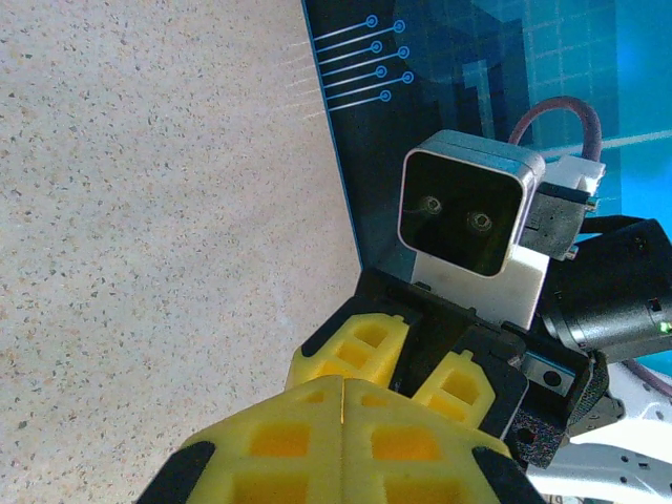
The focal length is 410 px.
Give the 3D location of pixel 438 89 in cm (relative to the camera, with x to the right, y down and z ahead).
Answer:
(15.8, -25.0, 63.0)

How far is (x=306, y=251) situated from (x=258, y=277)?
0.394ft

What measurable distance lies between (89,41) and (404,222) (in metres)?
0.232

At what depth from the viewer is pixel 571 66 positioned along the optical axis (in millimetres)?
566

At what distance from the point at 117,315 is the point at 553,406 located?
0.764 ft

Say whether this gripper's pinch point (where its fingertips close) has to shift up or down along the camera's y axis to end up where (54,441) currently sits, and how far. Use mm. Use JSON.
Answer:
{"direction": "down", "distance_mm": 60}

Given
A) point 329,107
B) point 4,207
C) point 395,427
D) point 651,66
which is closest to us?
point 395,427

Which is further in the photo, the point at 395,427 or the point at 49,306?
the point at 49,306

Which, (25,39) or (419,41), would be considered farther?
(419,41)

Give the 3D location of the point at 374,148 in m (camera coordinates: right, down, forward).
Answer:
(0.064, -0.172, 0.686)

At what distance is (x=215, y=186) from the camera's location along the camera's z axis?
1.152ft

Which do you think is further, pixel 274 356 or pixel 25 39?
pixel 274 356

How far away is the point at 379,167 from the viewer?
692 mm

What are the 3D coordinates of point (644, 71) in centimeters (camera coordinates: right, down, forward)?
(41.2, -24.0, 54.0)

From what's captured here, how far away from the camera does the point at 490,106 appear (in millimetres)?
613

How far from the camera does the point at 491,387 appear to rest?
12.6 centimetres

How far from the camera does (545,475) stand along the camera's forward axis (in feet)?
1.259

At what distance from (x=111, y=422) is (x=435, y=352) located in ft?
0.626

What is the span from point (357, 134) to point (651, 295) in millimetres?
560

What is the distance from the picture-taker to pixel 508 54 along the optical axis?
58.6 cm

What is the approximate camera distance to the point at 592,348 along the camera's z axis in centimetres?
20.0

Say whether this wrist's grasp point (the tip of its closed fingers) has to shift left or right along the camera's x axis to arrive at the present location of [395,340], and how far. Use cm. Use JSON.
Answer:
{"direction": "right", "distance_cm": 1.9}

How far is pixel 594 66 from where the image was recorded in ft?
1.826

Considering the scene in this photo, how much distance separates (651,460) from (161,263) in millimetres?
454

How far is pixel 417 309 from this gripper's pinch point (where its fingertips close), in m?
0.077

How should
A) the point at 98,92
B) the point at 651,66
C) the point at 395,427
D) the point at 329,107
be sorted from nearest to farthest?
the point at 395,427 < the point at 98,92 < the point at 651,66 < the point at 329,107

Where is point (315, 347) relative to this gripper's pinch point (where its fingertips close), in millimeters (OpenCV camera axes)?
(-8, -3, 43)
